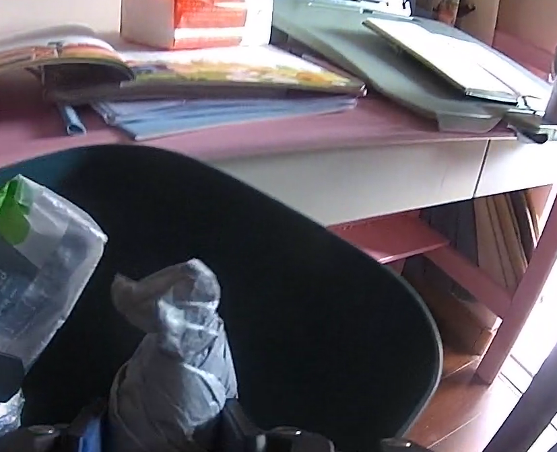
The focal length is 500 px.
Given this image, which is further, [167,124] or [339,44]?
[339,44]

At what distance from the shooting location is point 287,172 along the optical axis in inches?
14.99

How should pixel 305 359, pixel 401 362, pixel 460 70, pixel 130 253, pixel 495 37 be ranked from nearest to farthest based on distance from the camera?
pixel 401 362, pixel 305 359, pixel 130 253, pixel 460 70, pixel 495 37

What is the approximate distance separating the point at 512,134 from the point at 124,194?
44.3cm

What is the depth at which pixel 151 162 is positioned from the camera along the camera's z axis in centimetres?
27.8

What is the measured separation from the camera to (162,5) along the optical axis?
1.401ft

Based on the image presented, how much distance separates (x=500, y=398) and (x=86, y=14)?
1.258m

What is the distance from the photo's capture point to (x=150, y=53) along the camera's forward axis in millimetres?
419

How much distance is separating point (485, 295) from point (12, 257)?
1.249 m

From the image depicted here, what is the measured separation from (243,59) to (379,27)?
0.222 metres

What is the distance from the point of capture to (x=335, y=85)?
41.2 centimetres

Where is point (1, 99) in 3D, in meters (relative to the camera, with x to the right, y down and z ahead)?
(-0.205, -0.104, 0.334)

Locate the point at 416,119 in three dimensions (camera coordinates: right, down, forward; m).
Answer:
(0.129, -0.099, 0.445)

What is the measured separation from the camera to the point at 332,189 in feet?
1.374

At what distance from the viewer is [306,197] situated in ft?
1.335

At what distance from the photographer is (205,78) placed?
355 millimetres

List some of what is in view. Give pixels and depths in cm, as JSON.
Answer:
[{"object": "pink desk", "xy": [242, 138], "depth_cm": 34.0}, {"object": "orange-and-white tissue box", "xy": [195, 2], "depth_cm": 43.0}, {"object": "crumpled grey plastic wad", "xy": [175, 346], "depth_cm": 11.9}]

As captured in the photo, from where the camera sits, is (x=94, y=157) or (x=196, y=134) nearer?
(x=94, y=157)
